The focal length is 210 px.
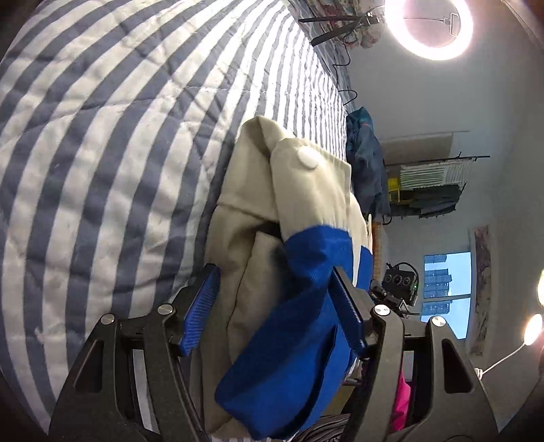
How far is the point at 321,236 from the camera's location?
0.117 m

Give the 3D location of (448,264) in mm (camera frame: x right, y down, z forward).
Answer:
(3135, 841, 2650)

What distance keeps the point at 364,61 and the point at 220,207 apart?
1815 mm

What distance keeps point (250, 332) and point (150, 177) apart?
0.101 m

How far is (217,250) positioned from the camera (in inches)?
4.73

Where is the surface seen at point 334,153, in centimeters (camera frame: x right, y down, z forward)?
(12.7, -12.6, 39.6)

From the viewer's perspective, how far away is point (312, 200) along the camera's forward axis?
122 mm

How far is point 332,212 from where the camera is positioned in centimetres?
13.6

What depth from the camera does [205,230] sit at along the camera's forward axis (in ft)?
0.412

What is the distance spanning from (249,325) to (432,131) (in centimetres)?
266.5

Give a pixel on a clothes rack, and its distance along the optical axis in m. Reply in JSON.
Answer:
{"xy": [432, 183], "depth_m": 2.002}

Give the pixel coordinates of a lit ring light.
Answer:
[428, 27]

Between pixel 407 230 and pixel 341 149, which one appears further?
pixel 407 230

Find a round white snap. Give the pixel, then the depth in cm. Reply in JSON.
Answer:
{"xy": [307, 157], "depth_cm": 12.9}

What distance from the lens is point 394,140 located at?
2.067 meters

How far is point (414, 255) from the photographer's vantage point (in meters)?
2.979

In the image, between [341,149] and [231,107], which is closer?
[231,107]

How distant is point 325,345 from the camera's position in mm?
114

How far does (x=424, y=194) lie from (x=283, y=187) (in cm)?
278.2

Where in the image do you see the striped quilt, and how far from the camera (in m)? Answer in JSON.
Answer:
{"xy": [101, 153], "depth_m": 0.069}

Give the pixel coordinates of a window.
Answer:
(445, 292)

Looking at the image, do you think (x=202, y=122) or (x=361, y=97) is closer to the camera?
(x=202, y=122)
